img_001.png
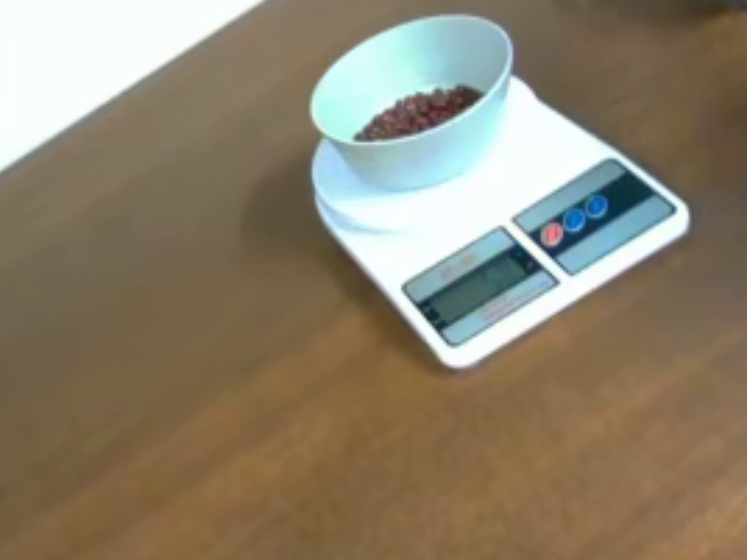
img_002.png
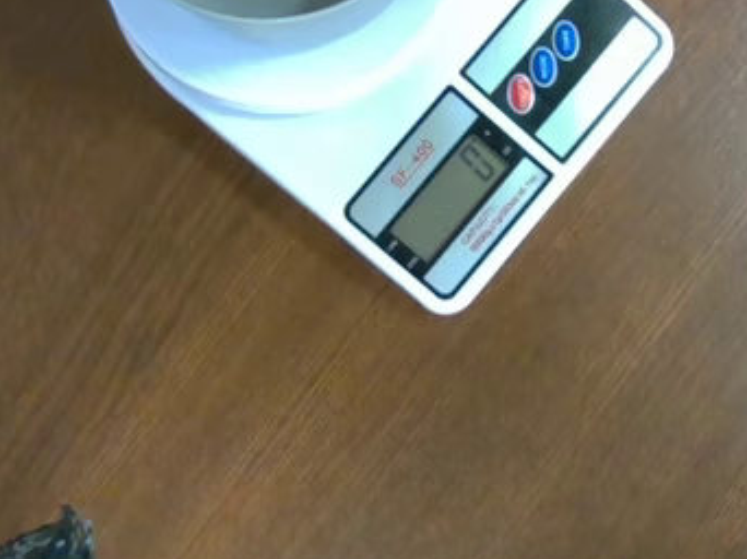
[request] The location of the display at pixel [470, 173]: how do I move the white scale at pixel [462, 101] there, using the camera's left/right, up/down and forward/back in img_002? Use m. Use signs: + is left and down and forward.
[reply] [-0.004, 0.029, 0.001]
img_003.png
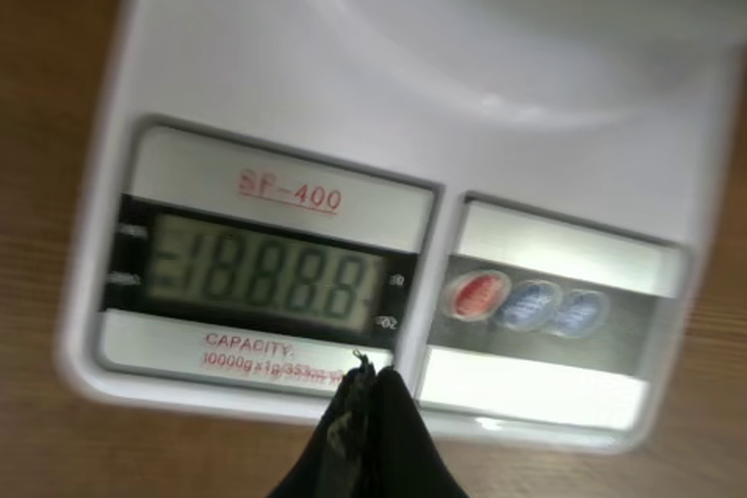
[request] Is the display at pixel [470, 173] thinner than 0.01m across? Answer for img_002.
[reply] Nope.
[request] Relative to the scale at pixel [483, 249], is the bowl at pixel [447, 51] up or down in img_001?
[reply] up
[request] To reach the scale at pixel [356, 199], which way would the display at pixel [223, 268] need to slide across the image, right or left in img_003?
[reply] right
